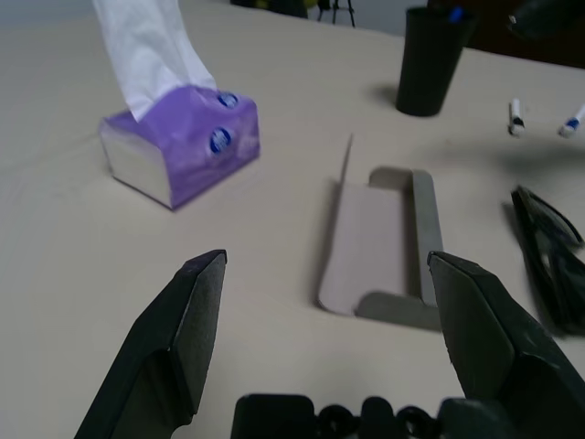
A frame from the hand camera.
At full length, the purple tissue box measures close to 0.151 m.
The width across the purple tissue box works out to 0.087 m.
The purple tissue box has a depth from the camera of 0.306 m.
